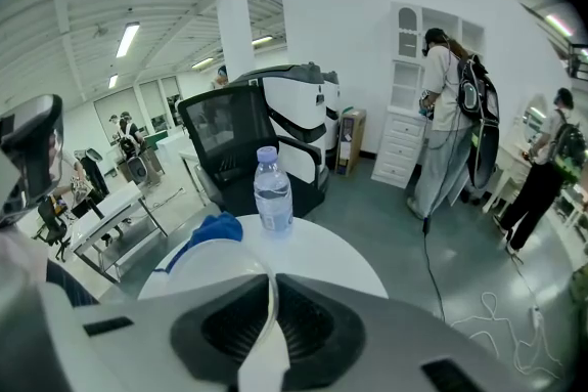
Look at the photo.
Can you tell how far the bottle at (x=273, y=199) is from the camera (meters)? 0.261 meters
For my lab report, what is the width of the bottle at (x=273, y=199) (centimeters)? 6.0 centimeters
